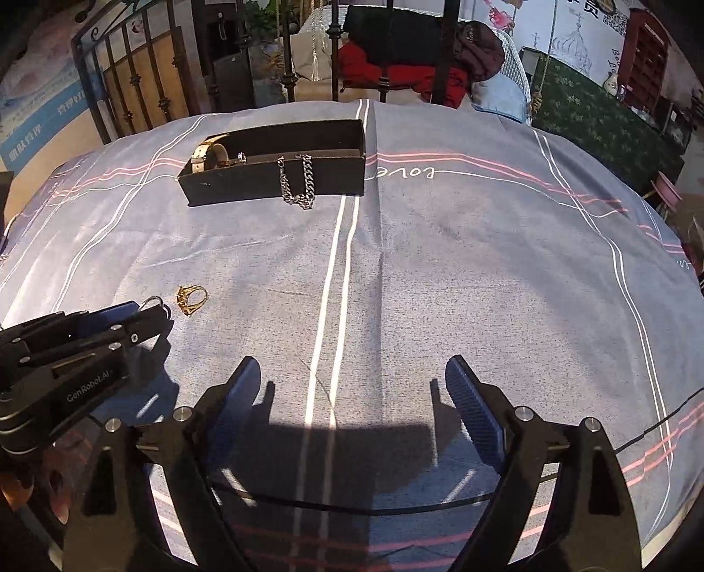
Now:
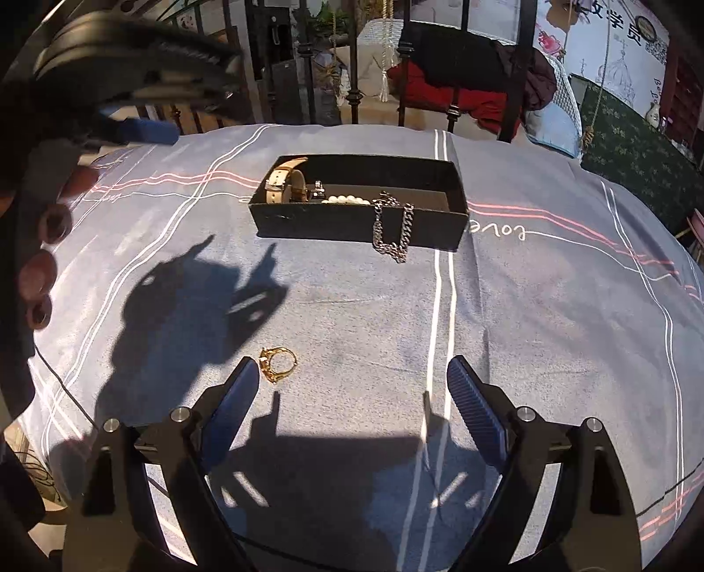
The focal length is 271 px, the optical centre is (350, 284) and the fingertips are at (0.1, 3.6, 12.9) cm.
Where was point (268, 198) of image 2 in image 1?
[193, 170]
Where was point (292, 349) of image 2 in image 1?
[204, 286]
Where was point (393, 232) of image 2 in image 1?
[298, 183]
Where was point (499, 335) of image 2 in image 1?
[396, 257]
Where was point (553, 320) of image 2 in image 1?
[462, 243]
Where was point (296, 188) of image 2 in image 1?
[221, 160]
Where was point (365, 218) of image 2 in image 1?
[273, 174]
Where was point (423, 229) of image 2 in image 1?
[323, 175]
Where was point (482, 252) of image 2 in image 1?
[386, 192]
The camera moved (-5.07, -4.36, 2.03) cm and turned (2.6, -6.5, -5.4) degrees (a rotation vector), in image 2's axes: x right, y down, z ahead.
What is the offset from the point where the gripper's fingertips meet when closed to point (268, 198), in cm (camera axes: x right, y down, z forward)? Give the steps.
Same point in image 1: (193, 170)
Lens distortion: too large to triangulate
Estimated depth: about 23.4 cm
Right of the camera: about -7.7 cm
Down from the camera: about -8.0 cm
Offset = (right, down, depth) - fingertips = (-7.7, -8.0, 23.4) - (0.1, 3.6, 12.9) = (-7.8, -11.6, 10.5) cm
If I closed now, would that point be between the fingertips? no
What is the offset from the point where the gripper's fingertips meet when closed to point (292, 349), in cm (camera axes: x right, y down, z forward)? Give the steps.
Same point in image 1: (204, 286)
Lens distortion: large, but it mostly cancels out here
Without the rotation = (204, 286) rotated by (-2.6, 6.5, 5.4) degrees = (241, 286)
Parallax in y = 286 - 349 = -63 px
Pixels from centre = 286 - 284 = 2 px
Depth = (focal length * move down - pixels from centre * move ahead) / parallax = (271 * (-4.36) - 2 * 2.03) / (-63) = (-1181.56 - 4.06) / (-63) = -1185.62 / (-63) = 18.8 cm
Right of the camera: about -4.2 cm
Down from the camera: about 4.6 cm
Offset = (right, down, depth) - fingertips = (-4.2, 4.6, 18.8) - (0.1, 3.6, 12.9) = (-4.3, 1.0, 5.9) cm
If I closed now, would that point be between the fingertips? no
